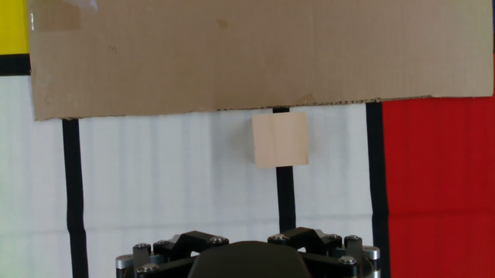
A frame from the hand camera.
Judging by the image, how wide do you think the block is?

0.059 m

How far away does the block sit from the point where this was shot?

0.390 m

